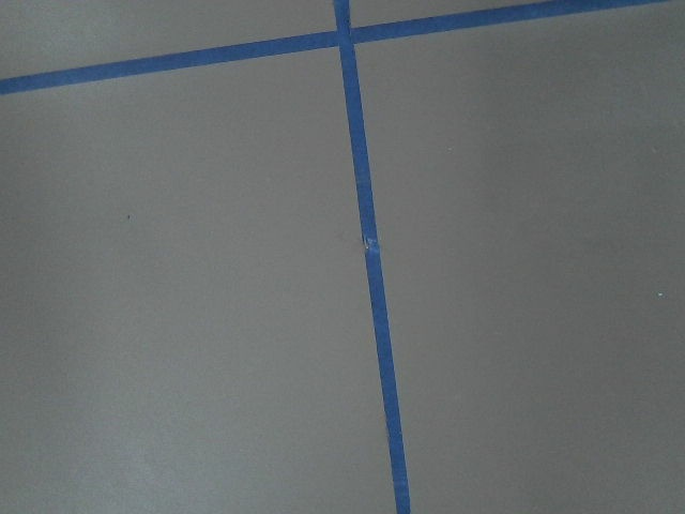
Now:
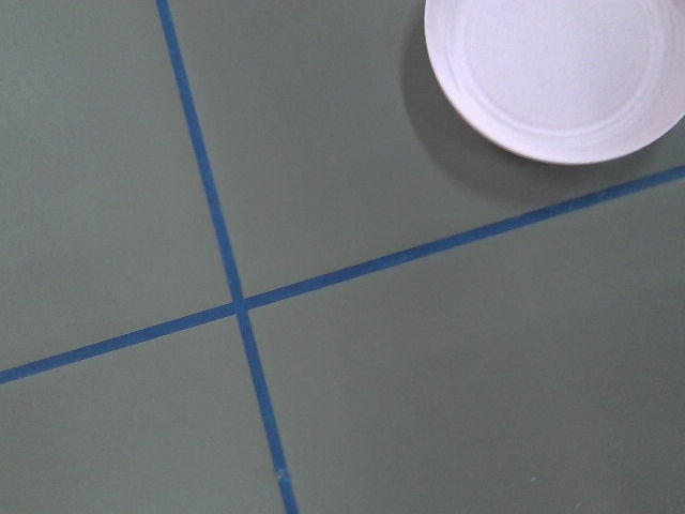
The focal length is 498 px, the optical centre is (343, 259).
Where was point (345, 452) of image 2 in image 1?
[446, 231]
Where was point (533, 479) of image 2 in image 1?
[656, 292]
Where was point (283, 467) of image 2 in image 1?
[372, 237]
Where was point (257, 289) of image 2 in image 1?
[369, 19]
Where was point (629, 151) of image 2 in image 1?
out of view
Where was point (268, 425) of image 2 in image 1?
[360, 187]
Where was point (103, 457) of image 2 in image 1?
[161, 196]
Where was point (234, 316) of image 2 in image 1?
[337, 48]
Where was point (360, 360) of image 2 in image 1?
[482, 126]
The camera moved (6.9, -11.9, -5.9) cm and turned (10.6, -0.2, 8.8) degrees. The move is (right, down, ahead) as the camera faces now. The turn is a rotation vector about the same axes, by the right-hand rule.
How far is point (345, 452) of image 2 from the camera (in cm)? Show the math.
Same point in image 1: (446, 231)
Lens distortion: small
With the camera's turn undone = (446, 231) rotated by (-10.6, 0.2, -8.8) degrees = (450, 307)
Shift in y = 307 - 452 = -145 px
Pixels from centre = 307 - 259 = 48 px
Depth = (focal length * move down - pixels from centre * move ahead) / shift = (498 * (-11.9) - 48 * (-5.9)) / (-145) = (-5926.2 - (-283.2)) / (-145) = -5643 / (-145) = 38.9 cm
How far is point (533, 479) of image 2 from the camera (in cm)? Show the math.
Same point in image 1: (656, 292)
Lens distortion: small
With the camera's turn undone = (656, 292) rotated by (-10.6, 0.2, -8.8) degrees = (674, 336)
Shift in y = 336 - 479 = -143 px
Pixels from centre = 336 - 259 = 77 px
Depth = (focal length * move down - pixels from centre * move ahead) / shift = (498 * (-11.9) - 77 * (-5.9)) / (-143) = (-5926.2 - (-454.3)) / (-143) = -5471.9 / (-143) = 38.3 cm
